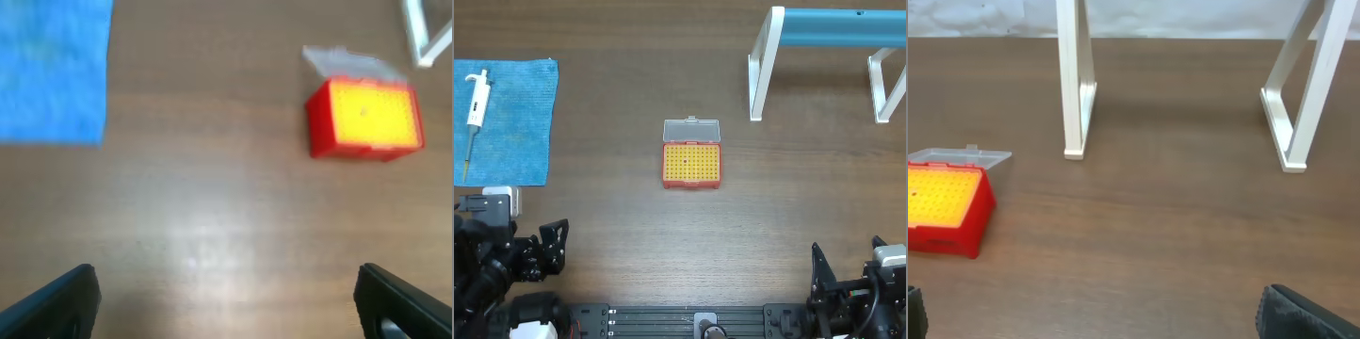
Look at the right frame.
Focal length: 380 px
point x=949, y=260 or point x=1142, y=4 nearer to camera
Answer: point x=949, y=260
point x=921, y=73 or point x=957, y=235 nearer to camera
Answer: point x=957, y=235
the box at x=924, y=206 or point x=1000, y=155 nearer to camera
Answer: the box at x=924, y=206
